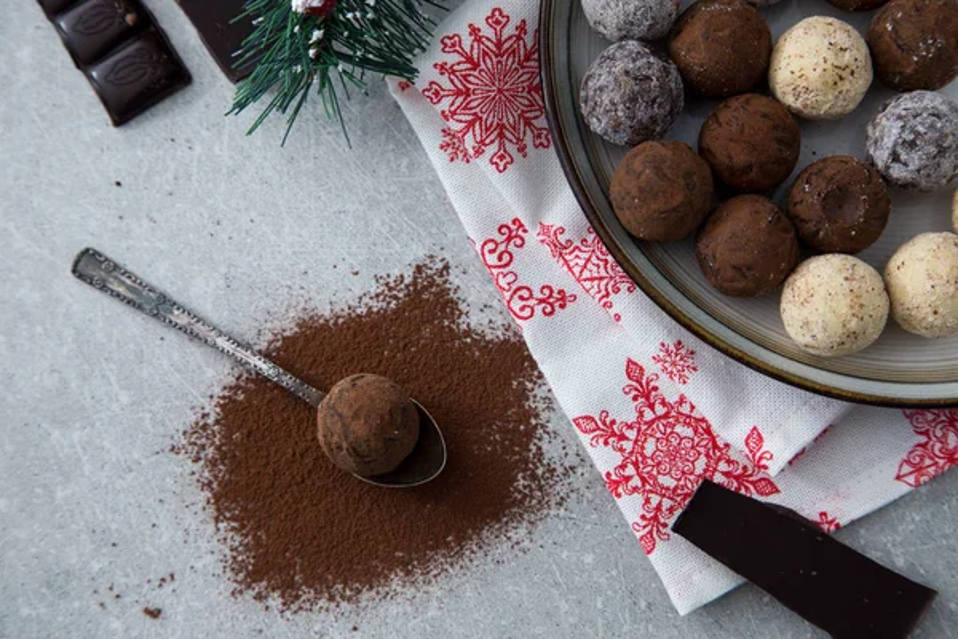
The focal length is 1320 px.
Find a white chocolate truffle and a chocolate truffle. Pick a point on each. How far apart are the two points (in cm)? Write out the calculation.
White chocolate truffle: pixel (821, 69), depth ≈ 39.4 cm
Chocolate truffle: pixel (834, 305), depth ≈ 38.7 cm
Offset across the image ≈ 7.0 cm
Depth offset = 39.4 − 38.7 = 0.7 cm
Total distance = √(offset across the image² + depth offset²) = √(7.0² + 0.7²) = 7.0 cm
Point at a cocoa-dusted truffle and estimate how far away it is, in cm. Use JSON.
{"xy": [661, 190], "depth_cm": 38.8}
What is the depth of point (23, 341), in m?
0.450
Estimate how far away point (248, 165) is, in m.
0.452
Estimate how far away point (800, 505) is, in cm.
43.2
